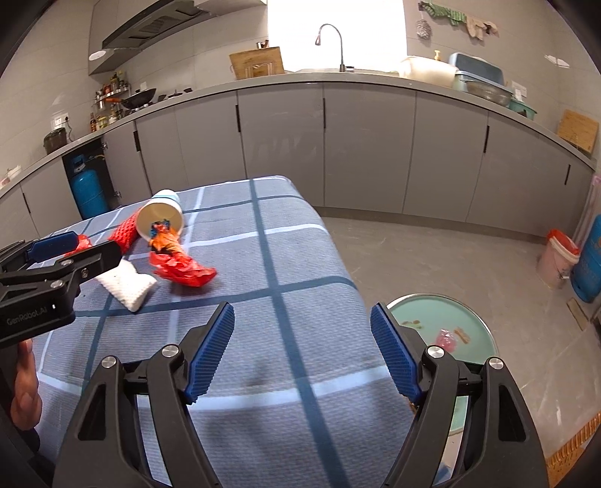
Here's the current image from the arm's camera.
### what depth is the spot at pixel (391, 70) at
About 110.8 centimeters

### What's the camera's distance to the spot at pixel (112, 191)?
About 146.1 centimeters

### Where along the depth axis is the spot at pixel (299, 108), counting from the camera?
About 93.4 centimeters

### From where this photo was taken, how far away is the spot at pixel (129, 162)?
About 126.5 centimeters

### Please tell me whether the spot at pixel (308, 394) or the spot at pixel (219, 113) is farther from the camera.
The spot at pixel (219, 113)

### In three-dimensional space, how far apart are the spot at pixel (129, 162) and the spot at pixel (330, 349)?
About 182.2 centimeters

### The spot at pixel (219, 113) to the spot at pixel (112, 191), how far?
About 129.7 centimeters

